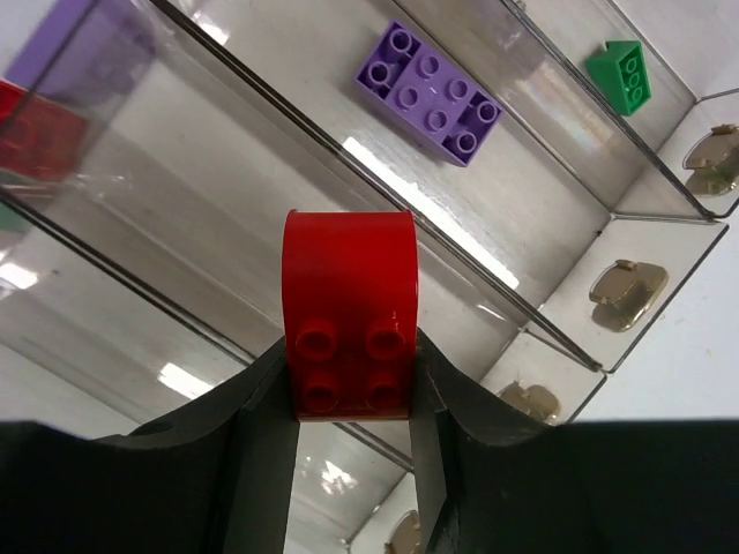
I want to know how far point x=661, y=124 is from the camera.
The distance from the camera to point x=661, y=124 is 0.247 m.

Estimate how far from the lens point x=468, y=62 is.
From the lens, point x=468, y=62 is about 0.220 m away.

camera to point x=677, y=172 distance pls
By my estimate, point x=677, y=172 is 0.231 m from the camera.

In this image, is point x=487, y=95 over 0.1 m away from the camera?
Yes.

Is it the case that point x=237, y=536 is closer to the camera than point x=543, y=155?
Yes.

